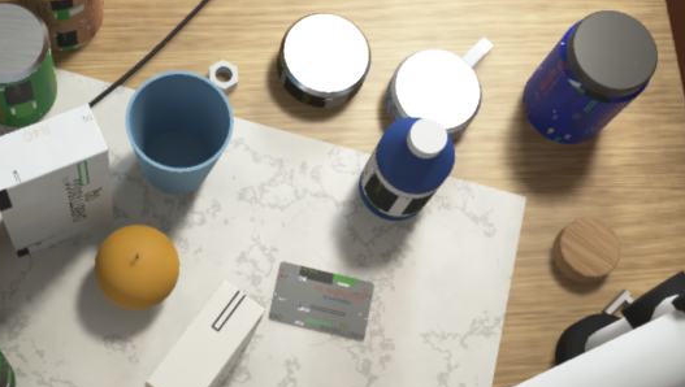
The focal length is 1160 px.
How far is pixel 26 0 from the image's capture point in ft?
3.166

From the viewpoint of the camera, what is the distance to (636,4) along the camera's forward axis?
45.98 inches

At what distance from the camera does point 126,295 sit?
94.1 centimetres

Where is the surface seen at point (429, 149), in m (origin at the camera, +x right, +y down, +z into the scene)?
(0.070, -0.035, 0.933)

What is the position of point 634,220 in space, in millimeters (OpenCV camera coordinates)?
(271, 24, 1097)

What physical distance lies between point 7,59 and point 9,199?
0.146 metres

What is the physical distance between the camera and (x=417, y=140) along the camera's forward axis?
0.933 meters

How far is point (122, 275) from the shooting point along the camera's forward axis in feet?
3.069

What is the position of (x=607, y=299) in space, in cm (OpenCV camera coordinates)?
(23.9, 9.6, 106.9)

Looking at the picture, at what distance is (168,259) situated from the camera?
0.951 metres

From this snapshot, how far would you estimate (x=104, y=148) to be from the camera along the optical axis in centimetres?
83.6

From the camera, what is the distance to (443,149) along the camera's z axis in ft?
3.144

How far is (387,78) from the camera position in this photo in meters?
1.100
